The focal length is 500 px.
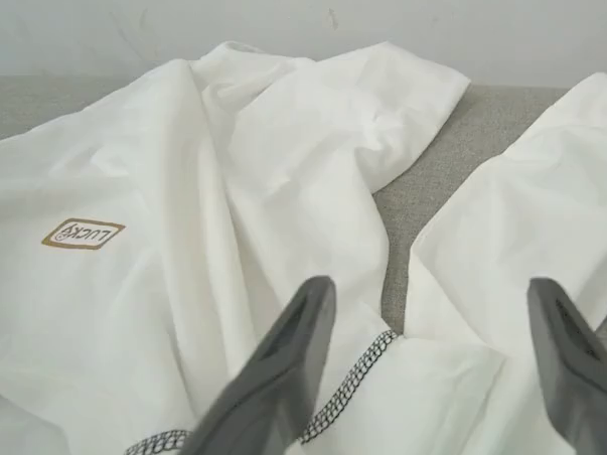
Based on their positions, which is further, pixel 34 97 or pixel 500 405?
pixel 34 97

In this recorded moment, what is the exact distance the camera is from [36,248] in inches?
11.84

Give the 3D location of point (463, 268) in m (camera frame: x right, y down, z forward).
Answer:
(0.072, 0.019, 0.221)

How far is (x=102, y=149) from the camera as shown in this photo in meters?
0.364

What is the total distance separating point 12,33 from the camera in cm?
71.8

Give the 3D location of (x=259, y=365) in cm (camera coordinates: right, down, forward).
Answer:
(-0.7, 2.3, 8.7)

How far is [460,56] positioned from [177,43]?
331mm

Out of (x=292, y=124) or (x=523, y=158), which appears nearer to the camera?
(x=523, y=158)

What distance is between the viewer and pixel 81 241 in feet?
0.972

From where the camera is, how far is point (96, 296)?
0.263 meters

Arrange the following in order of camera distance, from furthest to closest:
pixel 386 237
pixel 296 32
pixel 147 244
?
pixel 296 32
pixel 147 244
pixel 386 237

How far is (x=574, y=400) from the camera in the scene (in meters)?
0.072

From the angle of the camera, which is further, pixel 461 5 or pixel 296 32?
pixel 296 32

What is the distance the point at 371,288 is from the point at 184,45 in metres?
0.500

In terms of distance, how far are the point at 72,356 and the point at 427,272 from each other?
152 millimetres

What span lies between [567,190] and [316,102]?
0.611 feet

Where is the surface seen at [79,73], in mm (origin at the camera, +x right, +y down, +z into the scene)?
(-282, -198, 725)

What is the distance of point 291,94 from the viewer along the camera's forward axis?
1.201 ft

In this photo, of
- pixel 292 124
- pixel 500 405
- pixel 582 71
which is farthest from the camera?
pixel 582 71

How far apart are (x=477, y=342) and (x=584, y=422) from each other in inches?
4.63

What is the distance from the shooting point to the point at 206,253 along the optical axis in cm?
24.6

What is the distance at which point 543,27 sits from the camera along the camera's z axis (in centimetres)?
44.0

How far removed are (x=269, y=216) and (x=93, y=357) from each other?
0.307 ft
